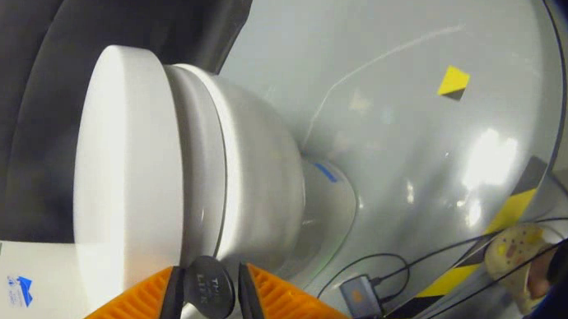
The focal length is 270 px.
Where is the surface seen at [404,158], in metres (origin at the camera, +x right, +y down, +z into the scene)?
(0.157, -0.001, 0.325)

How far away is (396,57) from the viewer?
1.144 ft

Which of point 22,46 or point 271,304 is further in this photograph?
point 22,46

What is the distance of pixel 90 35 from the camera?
47.9 cm

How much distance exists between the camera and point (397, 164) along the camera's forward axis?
13.01 inches

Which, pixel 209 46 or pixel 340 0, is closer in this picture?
pixel 340 0

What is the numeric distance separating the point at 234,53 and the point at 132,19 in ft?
0.985

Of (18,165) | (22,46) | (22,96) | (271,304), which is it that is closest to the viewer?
(271,304)

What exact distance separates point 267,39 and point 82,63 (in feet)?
1.557

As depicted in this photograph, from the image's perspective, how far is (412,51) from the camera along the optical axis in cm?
32.9

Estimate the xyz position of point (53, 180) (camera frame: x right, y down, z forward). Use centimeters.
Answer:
(-68.7, 8.1, 59.9)

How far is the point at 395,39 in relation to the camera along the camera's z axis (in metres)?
0.349

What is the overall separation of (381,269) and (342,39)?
400 millimetres

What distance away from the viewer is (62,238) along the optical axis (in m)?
0.711

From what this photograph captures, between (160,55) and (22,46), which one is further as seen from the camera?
(160,55)

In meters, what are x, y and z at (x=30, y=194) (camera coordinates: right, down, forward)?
(-0.762, 0.136, 0.553)

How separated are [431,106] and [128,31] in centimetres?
70.7

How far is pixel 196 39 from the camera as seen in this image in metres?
0.709

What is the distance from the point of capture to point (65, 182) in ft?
2.074

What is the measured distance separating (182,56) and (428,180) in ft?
2.402

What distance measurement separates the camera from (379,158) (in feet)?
1.148

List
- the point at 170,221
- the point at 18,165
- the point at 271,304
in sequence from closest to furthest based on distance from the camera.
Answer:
1. the point at 271,304
2. the point at 170,221
3. the point at 18,165

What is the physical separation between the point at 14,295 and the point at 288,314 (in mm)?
474
